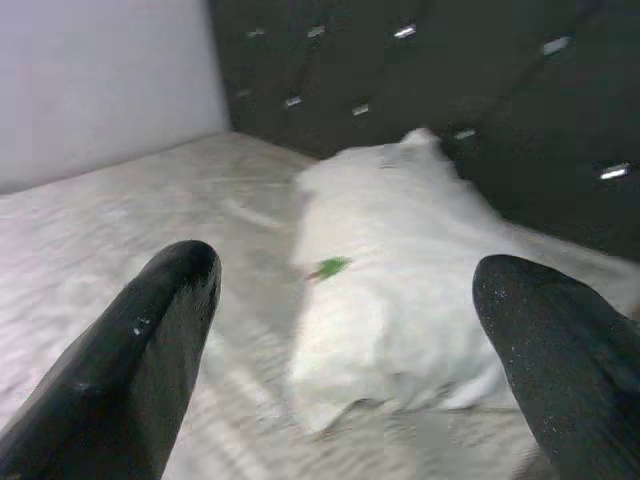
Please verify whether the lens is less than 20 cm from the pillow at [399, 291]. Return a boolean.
false
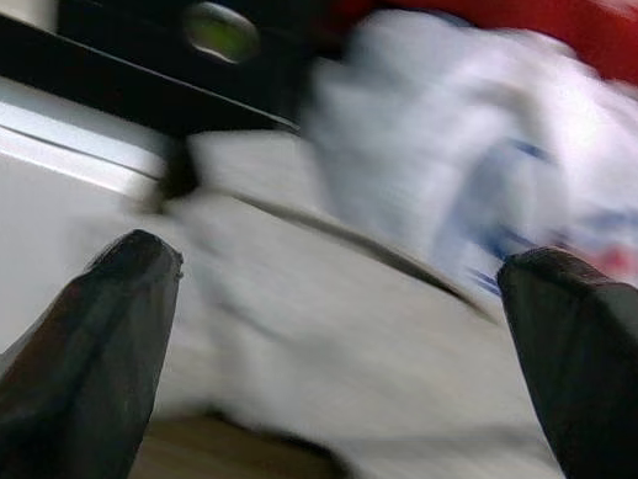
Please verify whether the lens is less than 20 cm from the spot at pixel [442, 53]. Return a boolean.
false
